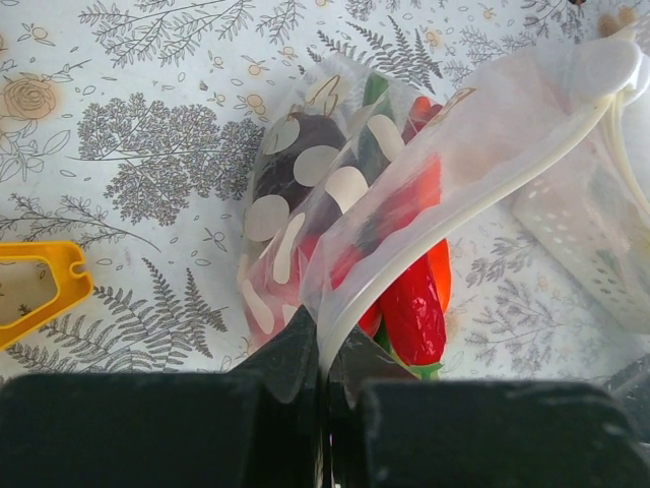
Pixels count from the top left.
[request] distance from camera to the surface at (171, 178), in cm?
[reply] about 29.5 cm
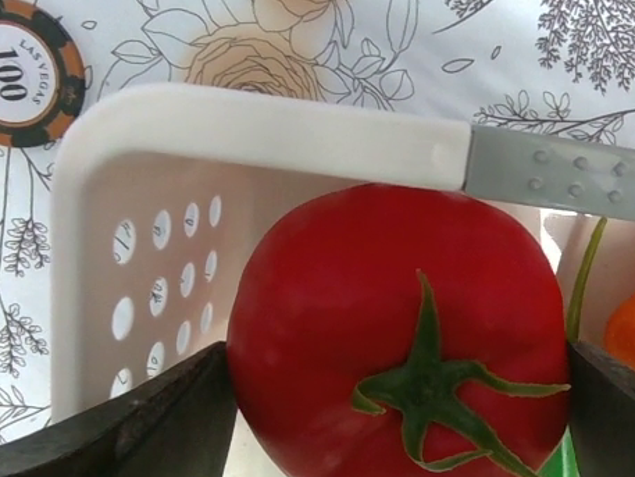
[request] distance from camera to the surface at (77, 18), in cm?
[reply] about 18.0 cm
